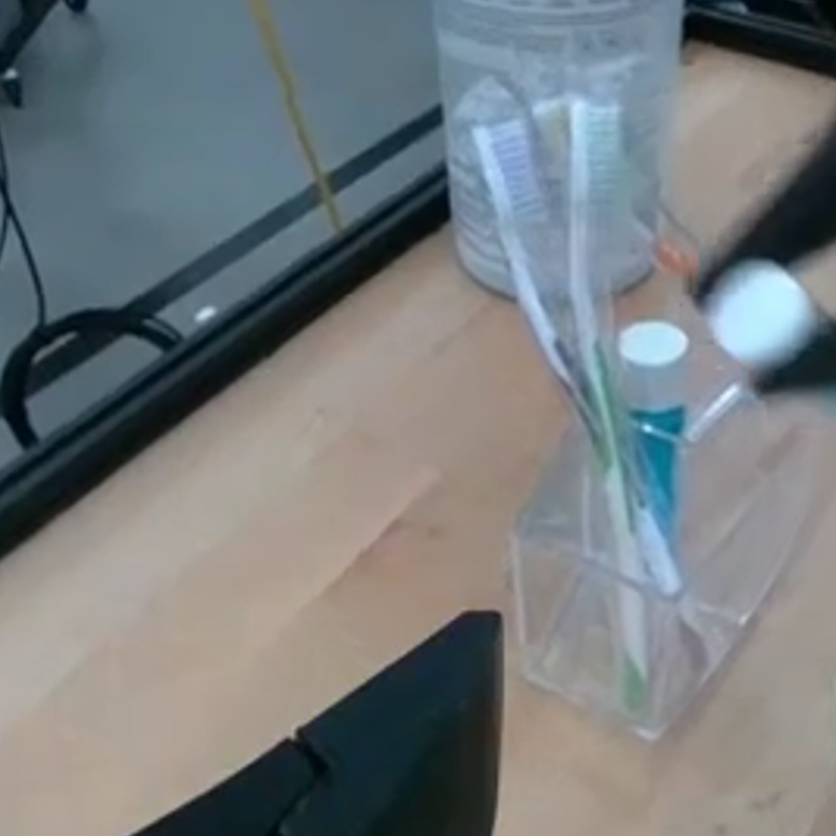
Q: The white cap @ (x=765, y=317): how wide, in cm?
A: 2.1
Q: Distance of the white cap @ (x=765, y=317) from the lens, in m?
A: 0.228
